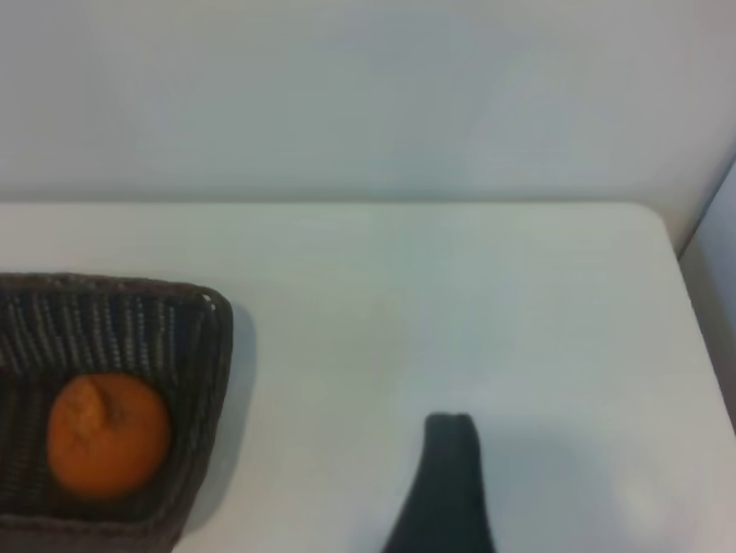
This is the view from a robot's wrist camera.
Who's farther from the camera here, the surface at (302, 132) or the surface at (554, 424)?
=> I think the surface at (302, 132).
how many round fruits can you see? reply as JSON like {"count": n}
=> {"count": 1}
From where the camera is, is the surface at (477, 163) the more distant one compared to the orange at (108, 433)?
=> yes
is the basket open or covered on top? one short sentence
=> The basket is open on top.
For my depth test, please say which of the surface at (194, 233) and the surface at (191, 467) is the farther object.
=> My answer is the surface at (194, 233).
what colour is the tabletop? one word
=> White
